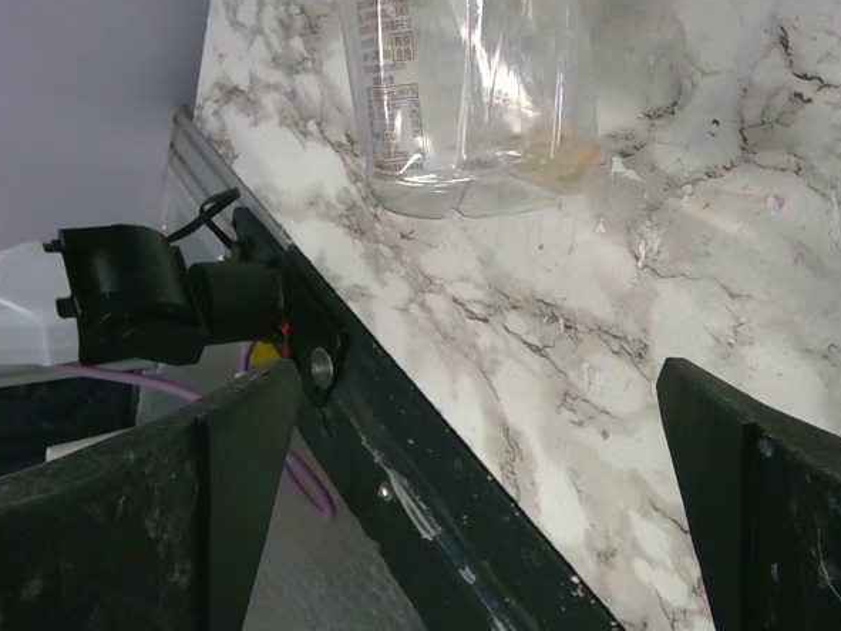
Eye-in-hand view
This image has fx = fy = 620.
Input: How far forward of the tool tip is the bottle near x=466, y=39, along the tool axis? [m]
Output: About 0.053 m.
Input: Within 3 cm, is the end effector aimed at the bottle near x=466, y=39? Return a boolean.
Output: False
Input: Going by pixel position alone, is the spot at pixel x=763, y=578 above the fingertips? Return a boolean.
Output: False.
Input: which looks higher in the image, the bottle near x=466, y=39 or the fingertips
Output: The bottle near x=466, y=39.
